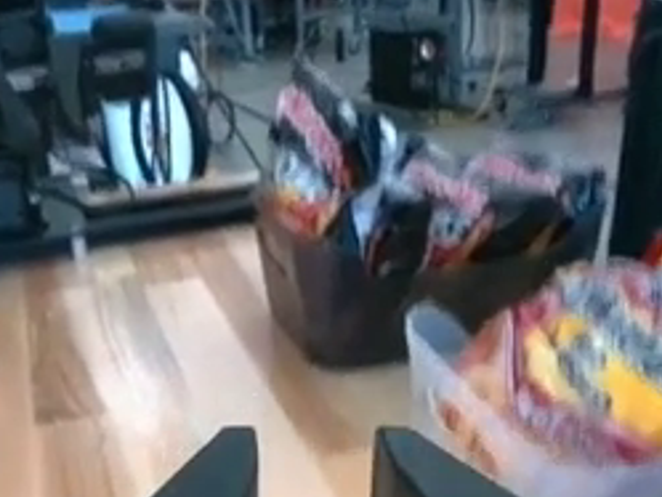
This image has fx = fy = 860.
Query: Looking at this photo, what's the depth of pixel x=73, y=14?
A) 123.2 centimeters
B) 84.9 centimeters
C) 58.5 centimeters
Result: C
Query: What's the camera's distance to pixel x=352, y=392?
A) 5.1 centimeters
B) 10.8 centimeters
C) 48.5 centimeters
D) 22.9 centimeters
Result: C
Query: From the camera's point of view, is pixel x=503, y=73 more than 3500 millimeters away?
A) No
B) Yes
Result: B
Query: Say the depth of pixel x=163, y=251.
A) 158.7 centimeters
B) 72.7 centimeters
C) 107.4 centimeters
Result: B
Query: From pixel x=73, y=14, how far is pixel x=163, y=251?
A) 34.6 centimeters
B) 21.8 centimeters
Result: B
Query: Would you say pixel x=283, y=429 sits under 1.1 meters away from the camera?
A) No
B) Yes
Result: B
